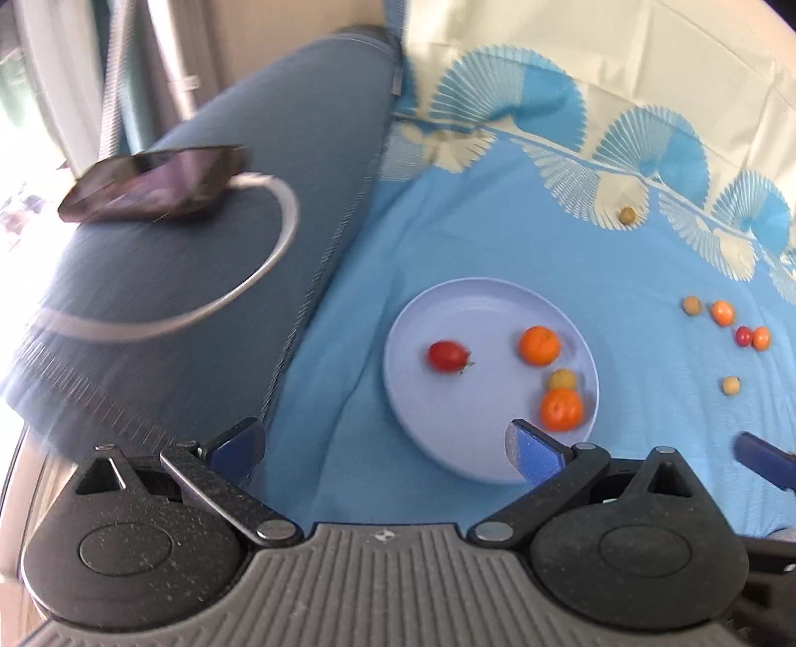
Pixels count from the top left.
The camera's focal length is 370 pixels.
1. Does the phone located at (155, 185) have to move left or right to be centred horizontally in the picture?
right
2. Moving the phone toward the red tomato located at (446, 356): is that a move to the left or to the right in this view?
right
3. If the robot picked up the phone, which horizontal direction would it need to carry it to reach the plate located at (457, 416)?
right
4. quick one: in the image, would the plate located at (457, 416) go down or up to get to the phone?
up
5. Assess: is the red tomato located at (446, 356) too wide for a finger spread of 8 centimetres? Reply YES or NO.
NO
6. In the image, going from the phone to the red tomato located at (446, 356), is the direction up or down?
down
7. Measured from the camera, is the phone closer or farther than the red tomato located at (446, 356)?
closer
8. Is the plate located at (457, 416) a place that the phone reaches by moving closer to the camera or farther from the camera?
farther
